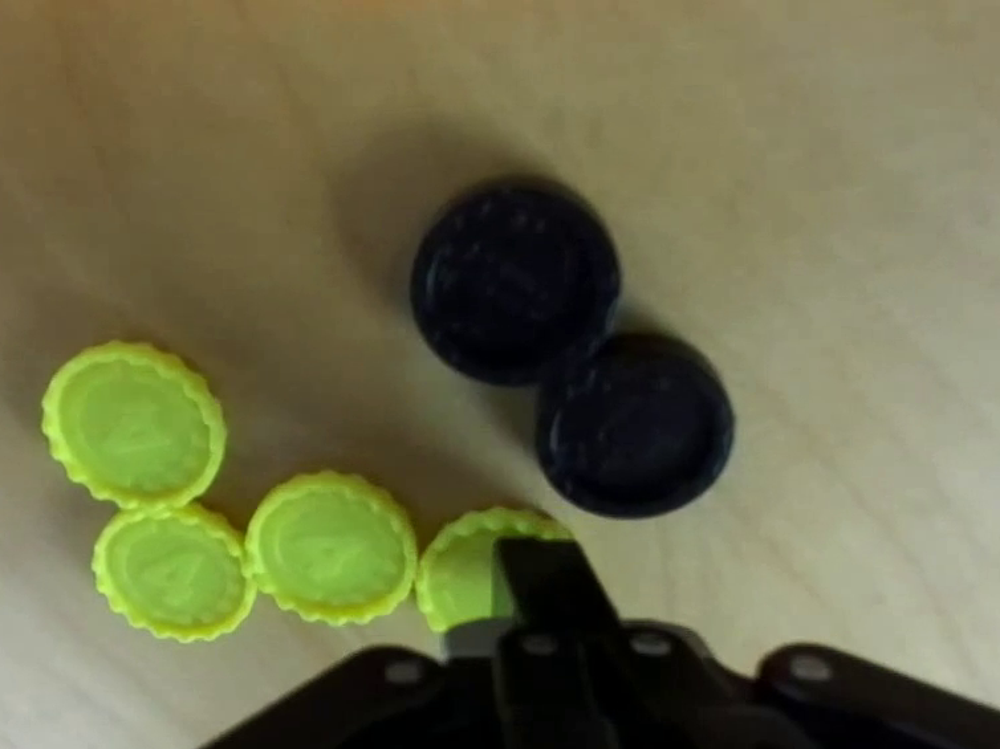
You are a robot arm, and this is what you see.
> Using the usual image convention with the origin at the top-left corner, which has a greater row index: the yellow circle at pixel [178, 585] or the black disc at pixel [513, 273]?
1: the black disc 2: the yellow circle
2
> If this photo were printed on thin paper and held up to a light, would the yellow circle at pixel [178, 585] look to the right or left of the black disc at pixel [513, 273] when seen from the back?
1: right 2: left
1
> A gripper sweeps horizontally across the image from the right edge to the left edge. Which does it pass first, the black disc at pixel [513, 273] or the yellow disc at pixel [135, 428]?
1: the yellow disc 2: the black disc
2
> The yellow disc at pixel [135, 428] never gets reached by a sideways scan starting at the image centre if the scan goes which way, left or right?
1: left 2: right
2
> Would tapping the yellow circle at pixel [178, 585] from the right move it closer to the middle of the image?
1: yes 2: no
2
